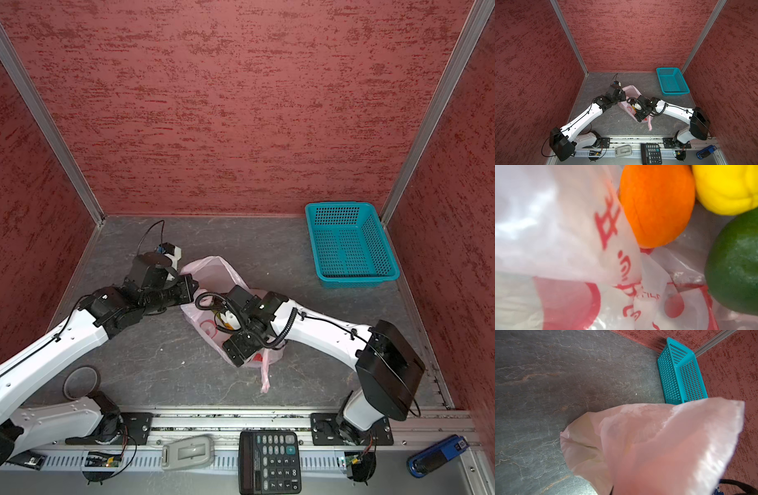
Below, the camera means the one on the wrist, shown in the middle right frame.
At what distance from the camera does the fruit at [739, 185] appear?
approx. 9 cm
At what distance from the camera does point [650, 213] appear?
approx. 10 cm
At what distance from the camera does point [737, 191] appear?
approx. 9 cm
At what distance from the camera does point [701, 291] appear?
approx. 16 cm
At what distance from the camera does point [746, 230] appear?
approx. 11 cm
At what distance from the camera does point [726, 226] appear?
approx. 12 cm
